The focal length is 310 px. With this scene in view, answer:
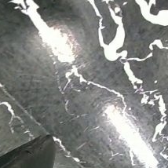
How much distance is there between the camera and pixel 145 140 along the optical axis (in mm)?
281

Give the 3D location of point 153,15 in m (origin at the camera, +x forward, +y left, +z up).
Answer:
(0.225, -0.051, 0.051)

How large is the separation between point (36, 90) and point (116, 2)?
0.08 meters

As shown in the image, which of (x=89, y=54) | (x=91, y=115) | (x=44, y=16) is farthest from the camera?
(x=91, y=115)

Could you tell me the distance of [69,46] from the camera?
210 mm

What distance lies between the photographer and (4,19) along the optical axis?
188mm

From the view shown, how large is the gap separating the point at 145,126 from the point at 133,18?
102mm

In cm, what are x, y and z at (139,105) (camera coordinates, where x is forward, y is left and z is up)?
(25.8, -4.7, -1.8)

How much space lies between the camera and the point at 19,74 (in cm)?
20.5

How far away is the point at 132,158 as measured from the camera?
0.28m

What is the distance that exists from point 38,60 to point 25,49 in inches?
0.44

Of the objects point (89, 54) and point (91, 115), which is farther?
point (91, 115)

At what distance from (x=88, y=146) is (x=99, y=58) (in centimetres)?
7.7

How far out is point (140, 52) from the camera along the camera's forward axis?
23.5 centimetres

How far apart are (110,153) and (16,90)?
0.10 meters

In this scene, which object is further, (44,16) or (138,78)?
(138,78)

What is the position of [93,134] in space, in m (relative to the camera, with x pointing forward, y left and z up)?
(0.251, -0.008, -0.041)

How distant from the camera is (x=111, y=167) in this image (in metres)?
0.28

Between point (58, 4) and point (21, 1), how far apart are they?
0.071ft

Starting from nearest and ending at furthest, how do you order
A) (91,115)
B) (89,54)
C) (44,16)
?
(44,16), (89,54), (91,115)

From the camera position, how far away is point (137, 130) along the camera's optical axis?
0.27 m

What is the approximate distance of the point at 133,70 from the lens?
9.43 inches

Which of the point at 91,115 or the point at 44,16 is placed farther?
the point at 91,115
